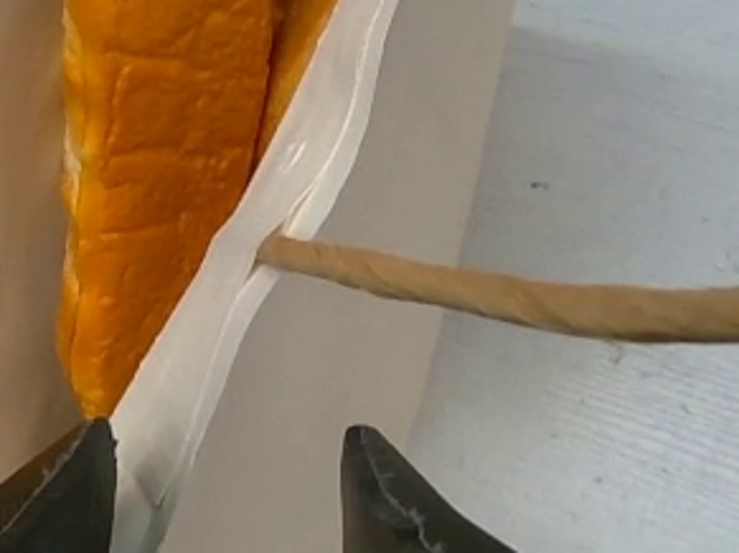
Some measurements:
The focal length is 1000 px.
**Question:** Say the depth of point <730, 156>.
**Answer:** That's 16.2 inches.

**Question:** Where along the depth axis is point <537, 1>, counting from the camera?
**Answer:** About 17.5 inches from the camera.

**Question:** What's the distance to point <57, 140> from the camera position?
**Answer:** It's 13.2 inches away.

